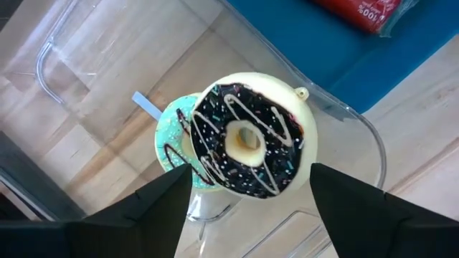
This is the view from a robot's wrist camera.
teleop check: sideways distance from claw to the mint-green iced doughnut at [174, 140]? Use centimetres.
left by 5.5
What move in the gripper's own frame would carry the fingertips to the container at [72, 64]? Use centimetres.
left by 15.8, up by 4.0, forward by 12.4
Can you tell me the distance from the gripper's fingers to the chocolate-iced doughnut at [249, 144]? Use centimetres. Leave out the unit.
3.8
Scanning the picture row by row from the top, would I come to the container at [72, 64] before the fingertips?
yes
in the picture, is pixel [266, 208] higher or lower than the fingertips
lower
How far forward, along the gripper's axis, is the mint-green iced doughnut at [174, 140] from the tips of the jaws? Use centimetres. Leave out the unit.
7.2
